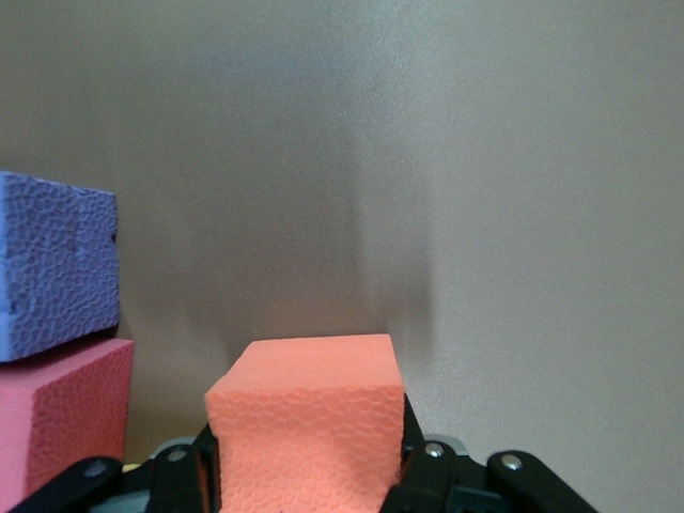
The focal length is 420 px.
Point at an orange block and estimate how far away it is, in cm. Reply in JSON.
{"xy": [305, 410], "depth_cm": 11.6}
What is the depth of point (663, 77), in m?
0.176
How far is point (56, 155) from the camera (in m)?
0.180
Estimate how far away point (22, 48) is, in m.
0.178
